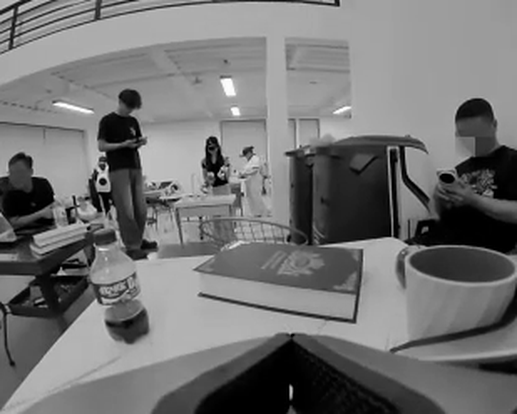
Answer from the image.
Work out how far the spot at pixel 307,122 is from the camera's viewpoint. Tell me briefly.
5.40 m or so.
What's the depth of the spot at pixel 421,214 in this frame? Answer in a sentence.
The camera is 1.26 m from the spot at pixel 421,214.
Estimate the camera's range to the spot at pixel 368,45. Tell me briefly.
2.07 m.
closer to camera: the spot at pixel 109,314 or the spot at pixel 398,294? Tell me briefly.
Closer: the spot at pixel 109,314
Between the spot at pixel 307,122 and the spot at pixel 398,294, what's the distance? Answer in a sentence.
I'd say 5.49 m.
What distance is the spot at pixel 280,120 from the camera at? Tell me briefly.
Somewhere near 2.74 m.
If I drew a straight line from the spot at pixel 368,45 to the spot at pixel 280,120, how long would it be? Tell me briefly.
Just about 1.22 m.
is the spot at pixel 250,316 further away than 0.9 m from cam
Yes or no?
No.
